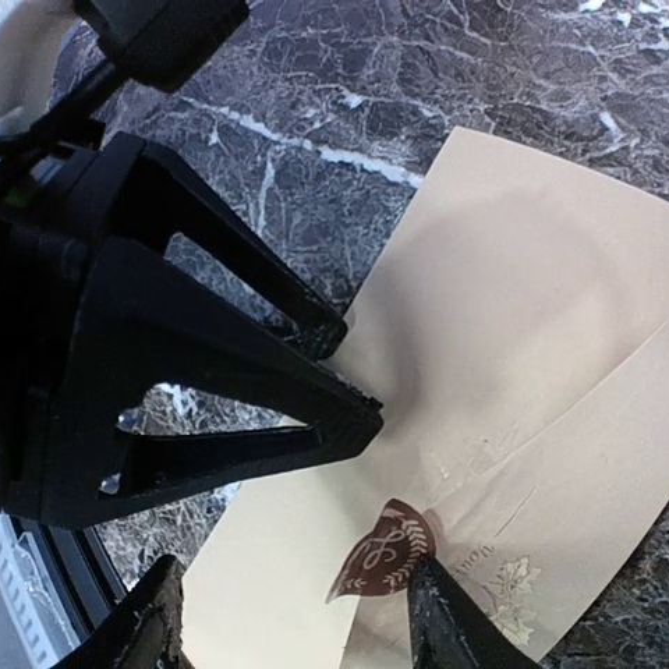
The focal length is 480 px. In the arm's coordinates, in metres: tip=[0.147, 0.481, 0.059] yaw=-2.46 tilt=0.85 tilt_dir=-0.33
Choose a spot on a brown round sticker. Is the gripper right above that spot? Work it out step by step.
Brown round sticker: pixel (379, 567)
Where the gripper would land: (354, 552)
Gap right in the image ≈ 0.007 m
Gap up in the image ≈ -0.003 m
Image right, in the arm's axes = (cos(yaw), sin(yaw)) = (cos(-2.46), sin(-2.46)) = (-0.777, -0.630)
Image up, in the arm's axes = (-sin(yaw), cos(yaw)) = (0.630, -0.777)
Move = gap right × image right + gap up × image up = 0.007 × (-0.777, -0.630) + (-0.003) × (0.630, -0.777) = (-0.007, -0.002) m
New position = tip + move = (0.147, 0.481) + (-0.007, -0.002) = (0.140, 0.479) m
Length of the move = √((-0.007)² + (-0.002)²) = 0.007 m
Lined up (within 0.02 m)? 0.007 < 0.02, so yes
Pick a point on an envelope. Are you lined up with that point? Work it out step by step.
Envelope: pixel (527, 271)
Where the gripper would land: (354, 552)
Gap right in the image ≈ 0.050 m
Gap up in the image ≈ 0.075 m
Image right, in the arm's axes = (cos(yaw), sin(yaw)) = (cos(-2.46), sin(-2.46)) = (-0.777, -0.630)
Image up, in the arm's axes = (-sin(yaw), cos(yaw)) = (0.630, -0.777)
Move = gap right × image right + gap up × image up = 0.050 × (-0.777, -0.630) + 0.075 × (0.630, -0.777) = (0.008, -0.090) m
New position = tip + move = (0.147, 0.481) + (0.008, -0.090) = (0.155, 0.391) m
Length of the move = √(0.008² + (-0.090)²) = 0.090 m
Lined up (within 0.02 m)? 0.090 ≥ 0.02, so no
